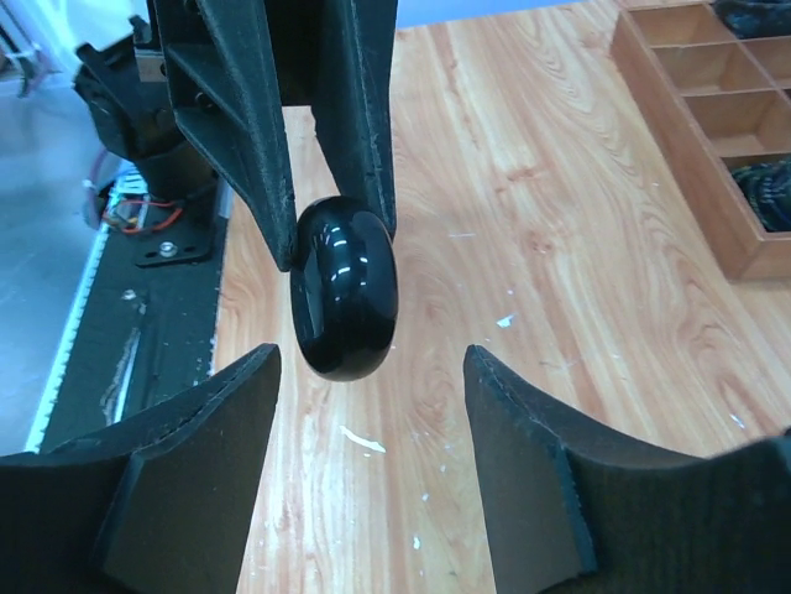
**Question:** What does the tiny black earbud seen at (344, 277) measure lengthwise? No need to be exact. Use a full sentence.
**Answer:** Measured along its longest side, the tiny black earbud seen at (344, 277) is about 2in.

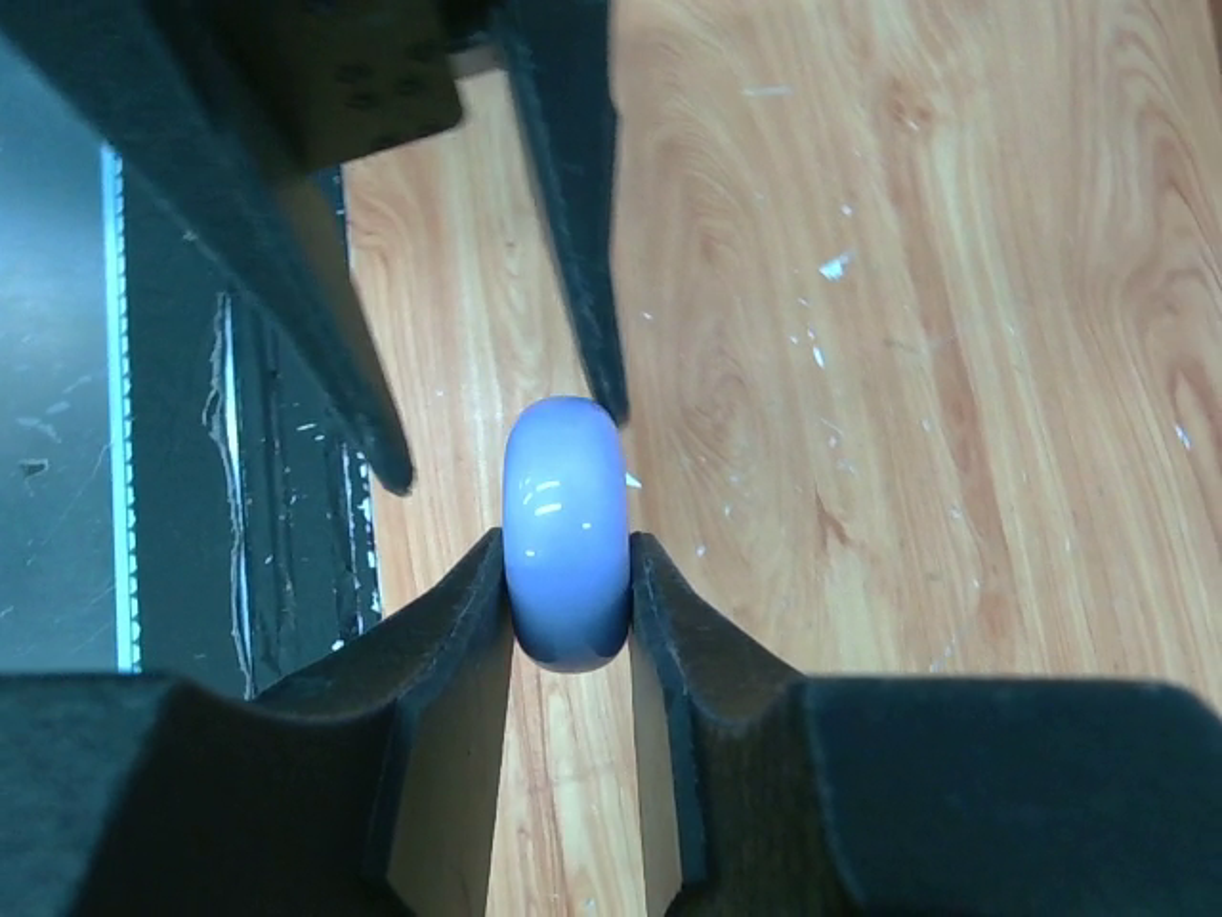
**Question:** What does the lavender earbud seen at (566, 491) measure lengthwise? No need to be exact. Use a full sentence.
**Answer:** Measured along its longest side, the lavender earbud seen at (566, 491) is about 2in.

